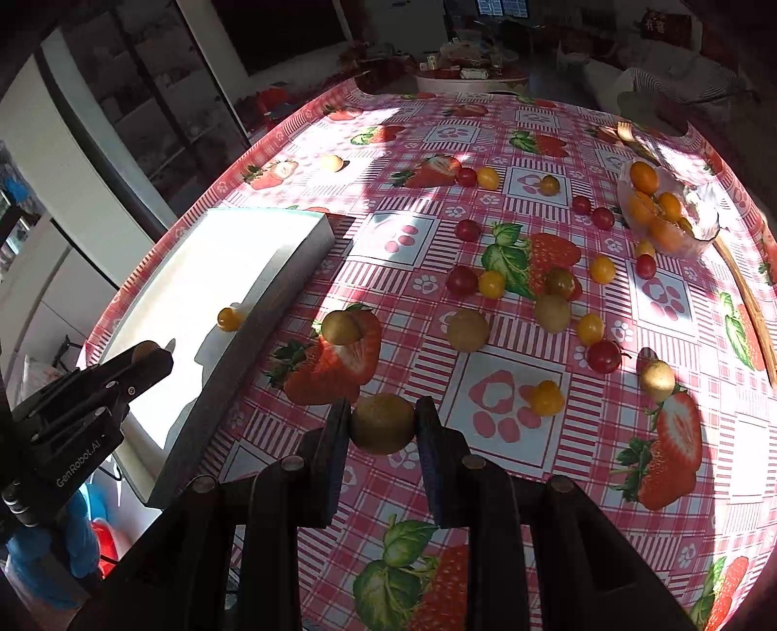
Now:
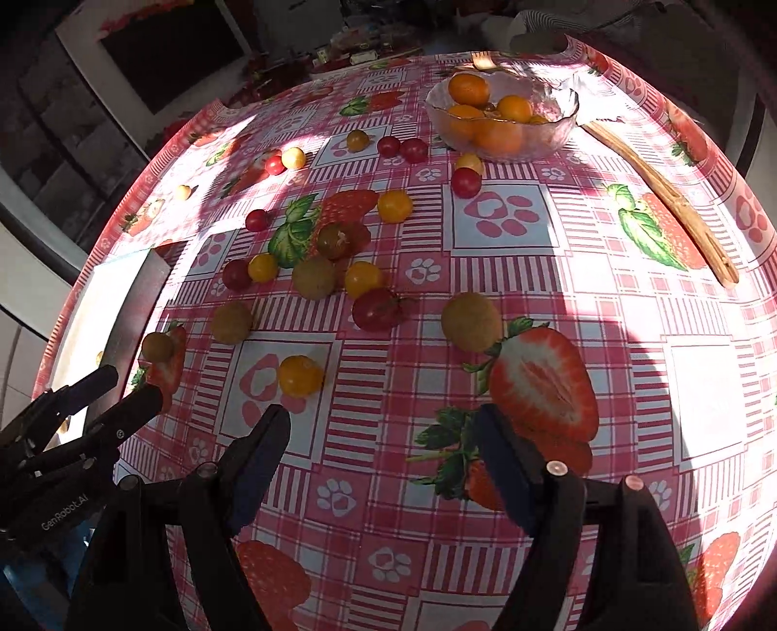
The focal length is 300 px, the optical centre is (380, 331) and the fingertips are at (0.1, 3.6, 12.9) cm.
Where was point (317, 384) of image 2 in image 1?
[558, 407]
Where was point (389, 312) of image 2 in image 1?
[616, 362]
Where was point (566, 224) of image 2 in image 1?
[698, 320]
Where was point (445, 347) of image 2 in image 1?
[636, 394]
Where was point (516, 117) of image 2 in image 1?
[672, 214]
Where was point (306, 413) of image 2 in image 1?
[541, 429]
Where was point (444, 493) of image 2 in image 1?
[626, 497]
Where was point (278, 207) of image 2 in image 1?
[481, 223]
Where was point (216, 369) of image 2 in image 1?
[434, 371]
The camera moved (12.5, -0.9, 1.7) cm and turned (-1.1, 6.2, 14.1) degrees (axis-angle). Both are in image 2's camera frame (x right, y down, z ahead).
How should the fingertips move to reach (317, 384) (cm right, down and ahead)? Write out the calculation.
Match in image 1: (558, 407)
Lens distortion: too large to triangulate
Depth by eye ~ 14.0 cm
Right of the camera = (x - centre x) * depth / focal length = (317 - 380) * 14.0 / 300 = -2.9 cm
Down from the camera = (y - centre y) * depth / focal length = (384 - 331) * 14.0 / 300 = 2.5 cm
From the fingertips = (right, down, depth) - fingertips = (-2.9, 2.5, 14.0) - (0.1, 3.6, 12.9) = (-3.0, -1.1, 1.1) cm
Between the fingers? maybe
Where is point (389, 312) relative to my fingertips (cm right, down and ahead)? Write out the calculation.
Match in image 1: (616, 362)
Lens distortion: too large to triangulate
Depth by eye ~ 13.7 cm
Right of the camera = (x - centre x) * depth / focal length = (389 - 380) * 13.7 / 300 = 0.4 cm
Down from the camera = (y - centre y) * depth / focal length = (312 - 331) * 13.7 / 300 = -0.9 cm
From the fingertips = (right, down, depth) - fingertips = (0.4, -0.9, 13.7) - (0.1, 3.6, 12.9) = (0.3, -4.5, 0.8) cm
Between the fingers? no
